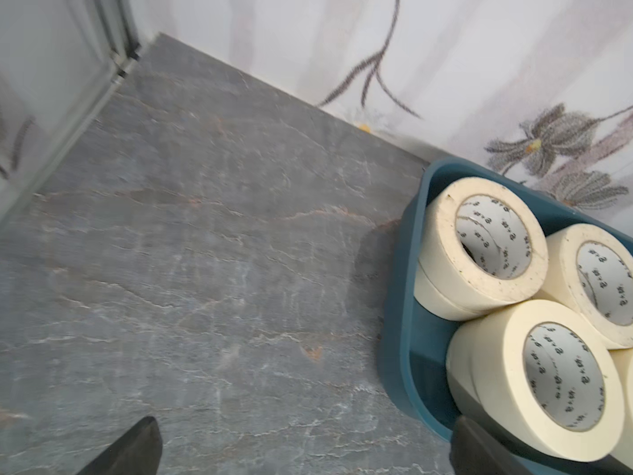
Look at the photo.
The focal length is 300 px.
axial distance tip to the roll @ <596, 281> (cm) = 21
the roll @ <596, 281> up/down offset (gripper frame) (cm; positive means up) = -7
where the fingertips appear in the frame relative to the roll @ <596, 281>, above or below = below
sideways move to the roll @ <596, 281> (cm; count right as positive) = +31
